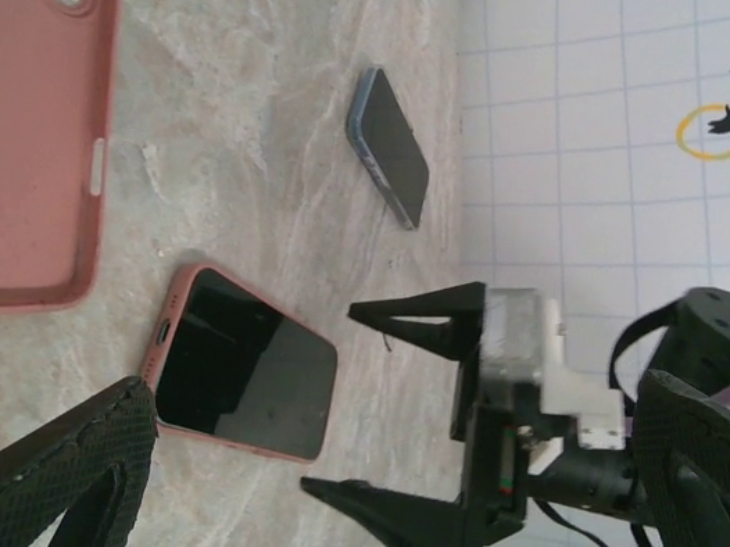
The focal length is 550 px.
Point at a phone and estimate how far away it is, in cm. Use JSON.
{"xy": [239, 374], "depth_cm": 27.0}
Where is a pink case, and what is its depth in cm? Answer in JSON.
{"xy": [29, 57], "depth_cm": 18.5}
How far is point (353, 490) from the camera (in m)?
0.244
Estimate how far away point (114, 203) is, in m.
0.217
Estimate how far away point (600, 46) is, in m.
0.694
